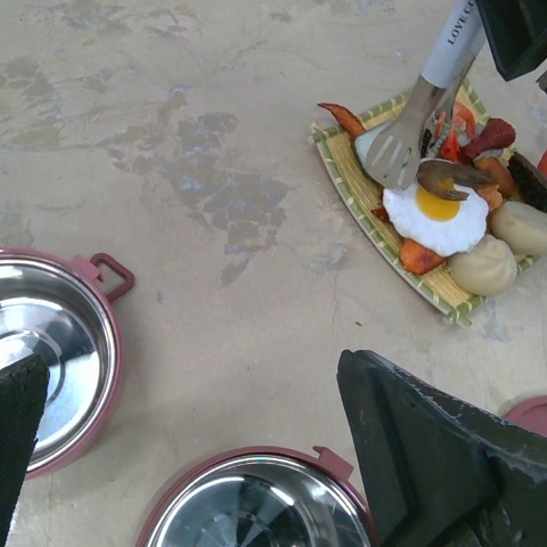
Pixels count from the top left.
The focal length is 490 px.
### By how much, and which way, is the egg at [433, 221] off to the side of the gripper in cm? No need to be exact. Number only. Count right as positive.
18

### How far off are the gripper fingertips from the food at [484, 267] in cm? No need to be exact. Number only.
35

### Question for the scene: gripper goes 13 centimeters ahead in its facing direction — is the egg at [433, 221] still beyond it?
yes

